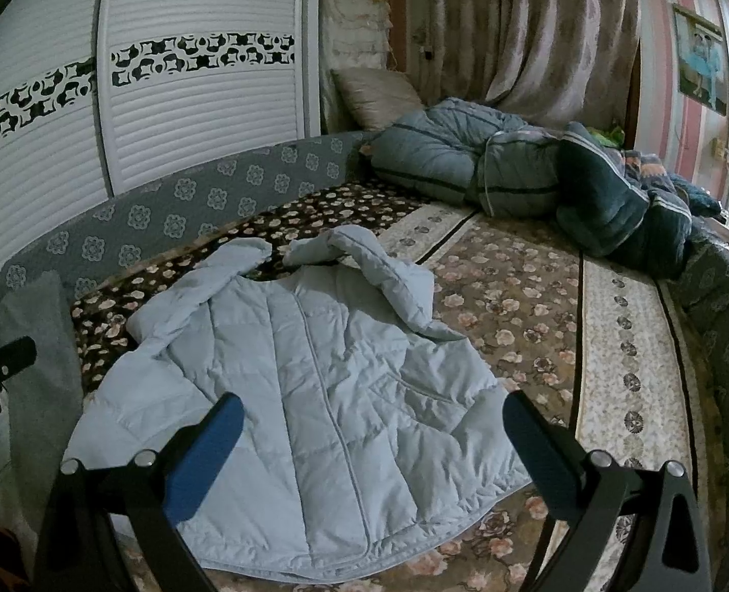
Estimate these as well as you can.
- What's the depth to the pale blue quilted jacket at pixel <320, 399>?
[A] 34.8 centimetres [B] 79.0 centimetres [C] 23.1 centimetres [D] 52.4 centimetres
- A
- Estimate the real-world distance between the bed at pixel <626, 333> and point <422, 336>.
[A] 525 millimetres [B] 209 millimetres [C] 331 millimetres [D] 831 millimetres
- A
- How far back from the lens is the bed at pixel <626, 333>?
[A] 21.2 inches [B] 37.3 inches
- A
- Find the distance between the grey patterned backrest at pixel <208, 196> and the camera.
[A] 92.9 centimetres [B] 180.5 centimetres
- A
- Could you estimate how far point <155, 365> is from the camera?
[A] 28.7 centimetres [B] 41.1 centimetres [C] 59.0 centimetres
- A
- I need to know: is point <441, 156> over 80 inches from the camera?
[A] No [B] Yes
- A
